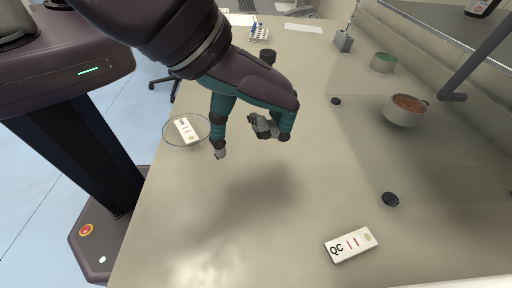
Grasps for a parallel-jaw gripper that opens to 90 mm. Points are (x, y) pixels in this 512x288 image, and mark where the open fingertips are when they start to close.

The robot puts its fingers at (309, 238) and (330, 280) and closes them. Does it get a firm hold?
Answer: No

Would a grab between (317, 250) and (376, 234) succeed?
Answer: Yes

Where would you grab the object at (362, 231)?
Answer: [[317, 248], [379, 240]]

